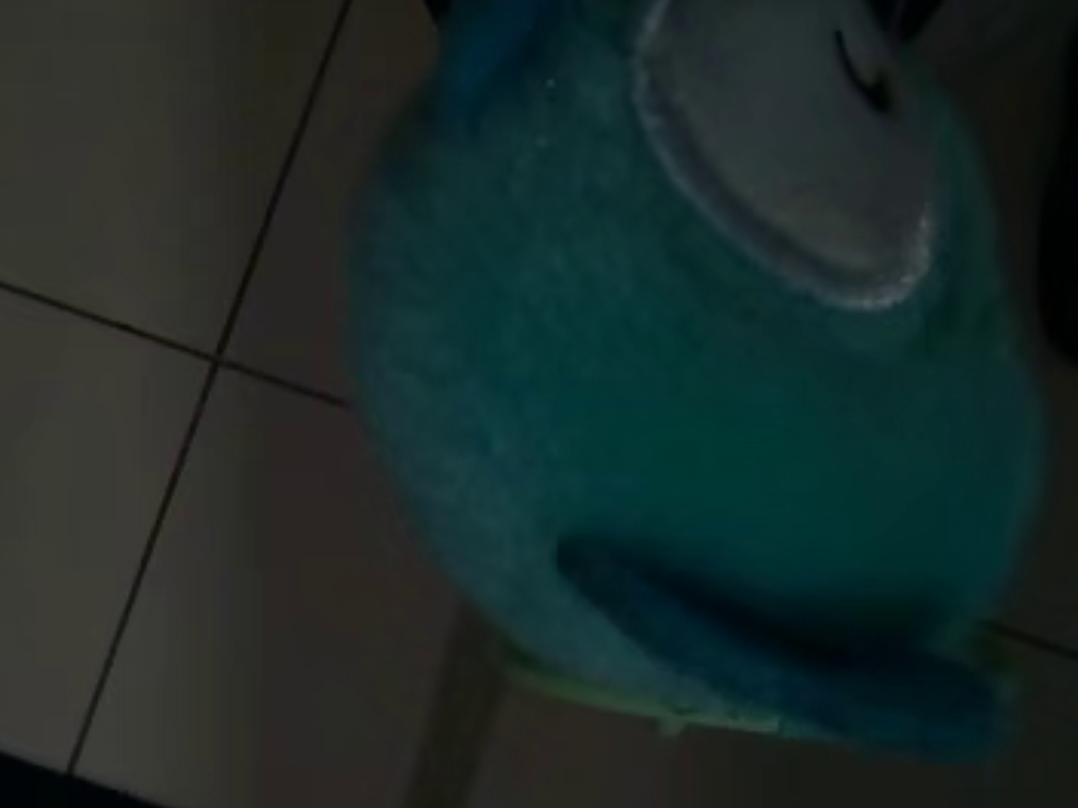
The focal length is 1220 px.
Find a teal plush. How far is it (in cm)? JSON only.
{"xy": [684, 325], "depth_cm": 6.5}
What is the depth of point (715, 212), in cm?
6.5
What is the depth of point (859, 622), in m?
0.071
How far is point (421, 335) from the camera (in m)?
0.069
